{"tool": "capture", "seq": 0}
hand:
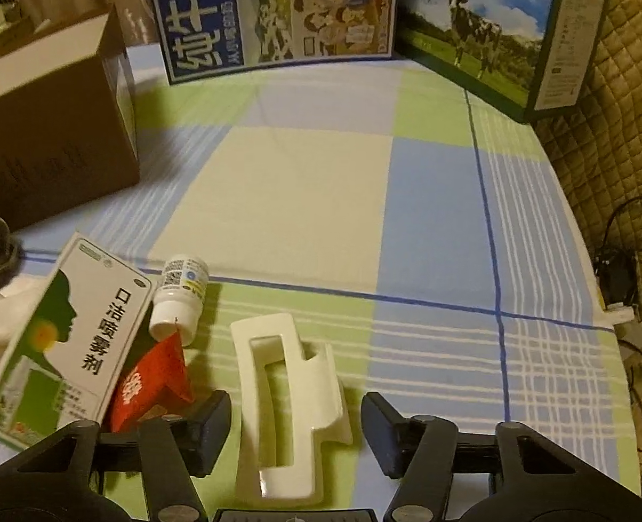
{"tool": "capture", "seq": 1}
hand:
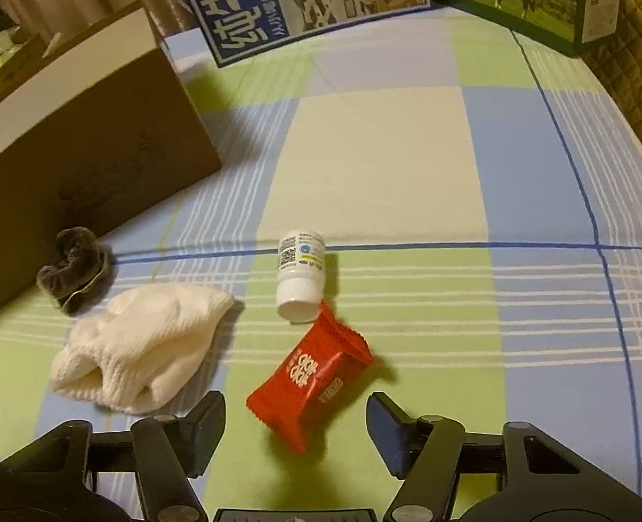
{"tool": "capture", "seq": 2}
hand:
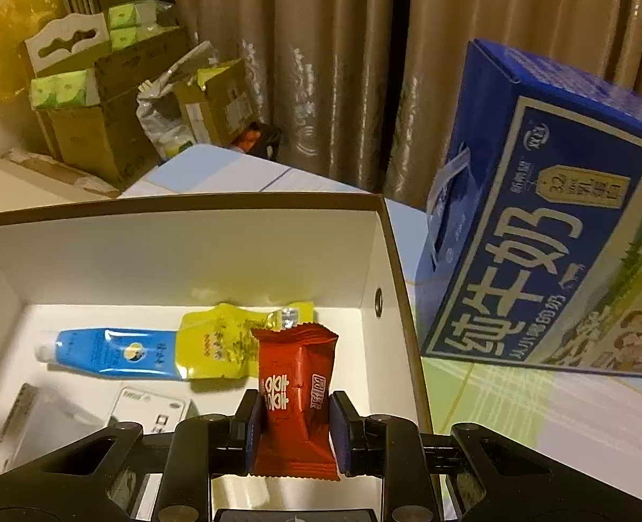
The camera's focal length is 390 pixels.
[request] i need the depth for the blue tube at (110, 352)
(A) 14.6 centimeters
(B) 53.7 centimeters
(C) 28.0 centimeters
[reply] (C)
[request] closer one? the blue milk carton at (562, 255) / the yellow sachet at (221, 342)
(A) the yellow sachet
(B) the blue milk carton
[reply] (B)
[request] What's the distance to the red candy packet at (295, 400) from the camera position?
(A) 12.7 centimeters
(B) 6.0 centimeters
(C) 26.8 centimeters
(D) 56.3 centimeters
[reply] (A)
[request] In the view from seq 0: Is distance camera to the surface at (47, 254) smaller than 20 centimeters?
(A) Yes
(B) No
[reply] (B)
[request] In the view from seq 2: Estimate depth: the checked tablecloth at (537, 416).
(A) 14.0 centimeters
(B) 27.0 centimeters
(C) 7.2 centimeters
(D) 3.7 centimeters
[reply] (B)
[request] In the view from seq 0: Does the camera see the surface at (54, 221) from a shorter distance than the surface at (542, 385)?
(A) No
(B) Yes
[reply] (A)
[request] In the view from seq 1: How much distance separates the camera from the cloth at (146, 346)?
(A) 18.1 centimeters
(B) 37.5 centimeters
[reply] (A)
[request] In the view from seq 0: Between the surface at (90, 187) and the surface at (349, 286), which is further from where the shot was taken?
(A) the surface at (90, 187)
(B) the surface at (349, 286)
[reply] (A)
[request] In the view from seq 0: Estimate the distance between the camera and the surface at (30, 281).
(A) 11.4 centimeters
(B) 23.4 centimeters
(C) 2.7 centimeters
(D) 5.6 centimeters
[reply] (B)
